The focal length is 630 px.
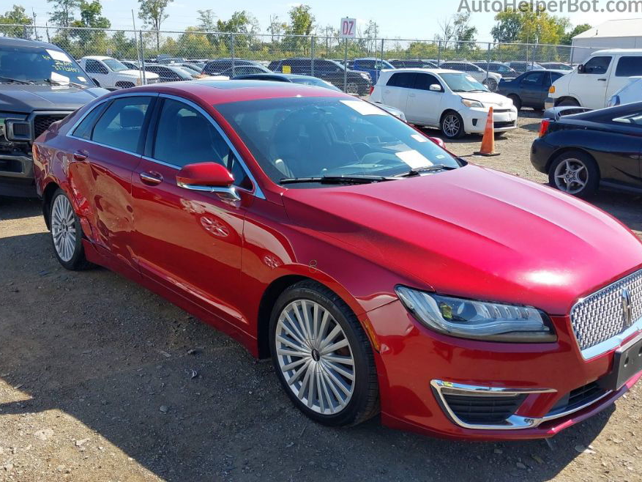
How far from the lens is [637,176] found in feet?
26.8

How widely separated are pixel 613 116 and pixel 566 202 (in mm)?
5597

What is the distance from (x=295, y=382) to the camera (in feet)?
11.3

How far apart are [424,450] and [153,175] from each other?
2422 mm

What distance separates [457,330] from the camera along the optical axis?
8.88 ft

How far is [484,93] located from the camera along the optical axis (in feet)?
51.6

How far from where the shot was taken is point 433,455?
10.3 ft

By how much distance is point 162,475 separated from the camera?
2.93 metres

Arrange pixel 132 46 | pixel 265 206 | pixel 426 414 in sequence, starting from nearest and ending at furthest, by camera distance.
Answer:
1. pixel 426 414
2. pixel 265 206
3. pixel 132 46

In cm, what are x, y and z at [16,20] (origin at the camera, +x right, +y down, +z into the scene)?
(-2517, -1825, 5141)

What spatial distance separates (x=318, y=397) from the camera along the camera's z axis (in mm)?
3308

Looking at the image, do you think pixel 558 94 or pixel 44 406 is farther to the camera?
pixel 558 94

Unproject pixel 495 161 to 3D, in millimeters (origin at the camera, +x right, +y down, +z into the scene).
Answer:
(3296, -1504, 12106)

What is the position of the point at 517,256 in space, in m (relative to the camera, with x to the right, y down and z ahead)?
(0.90, 0.07, 2.93)

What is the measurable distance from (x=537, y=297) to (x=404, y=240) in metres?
0.64

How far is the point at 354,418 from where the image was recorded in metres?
3.12

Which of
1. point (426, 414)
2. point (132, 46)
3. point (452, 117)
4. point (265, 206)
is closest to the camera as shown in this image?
point (426, 414)

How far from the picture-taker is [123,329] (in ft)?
14.7

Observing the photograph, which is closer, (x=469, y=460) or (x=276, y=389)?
(x=469, y=460)

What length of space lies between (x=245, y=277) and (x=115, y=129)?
2002 mm

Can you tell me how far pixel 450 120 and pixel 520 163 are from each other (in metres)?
3.77

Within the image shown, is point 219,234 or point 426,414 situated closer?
point 426,414

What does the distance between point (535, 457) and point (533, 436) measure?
16.4 inches
